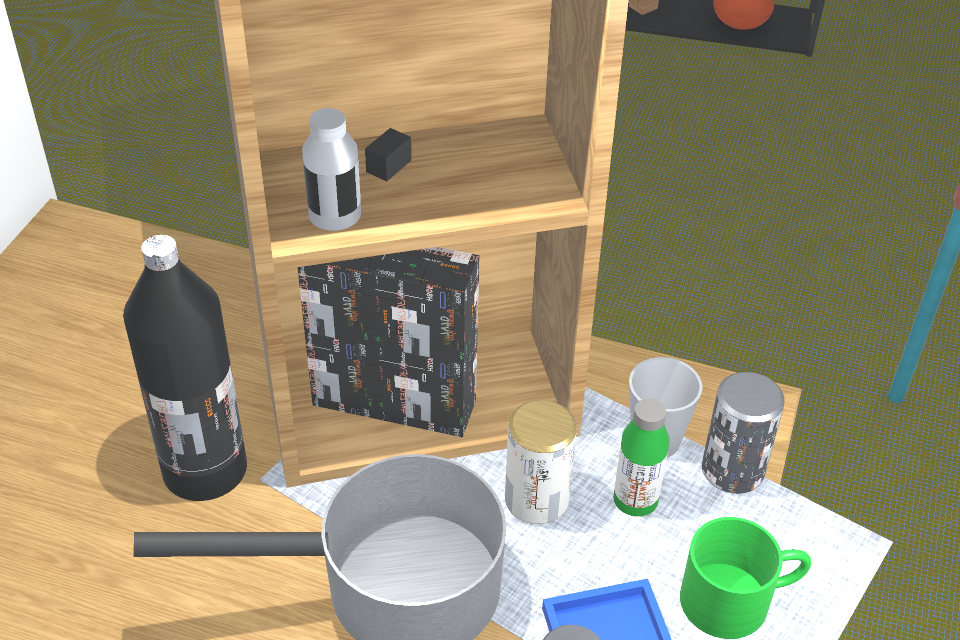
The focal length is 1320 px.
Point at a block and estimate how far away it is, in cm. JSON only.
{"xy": [388, 154], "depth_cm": 120.1}
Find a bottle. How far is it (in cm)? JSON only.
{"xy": [331, 172], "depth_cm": 112.2}
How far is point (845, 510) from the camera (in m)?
2.12
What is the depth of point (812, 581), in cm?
129.6
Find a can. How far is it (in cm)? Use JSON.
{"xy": [539, 461], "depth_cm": 126.2}
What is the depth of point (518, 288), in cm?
145.7
